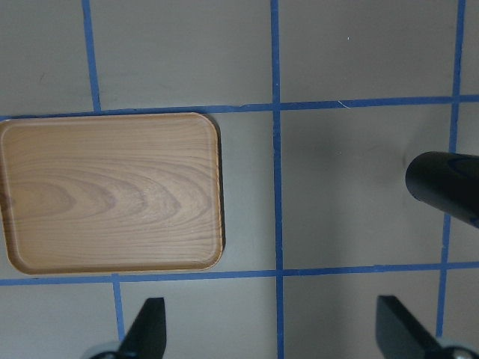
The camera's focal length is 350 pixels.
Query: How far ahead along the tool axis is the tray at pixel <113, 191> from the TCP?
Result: ~33.1 centimeters
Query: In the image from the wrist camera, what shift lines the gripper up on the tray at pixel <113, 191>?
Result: Left: 19.6 centimeters, up: 0.4 centimeters
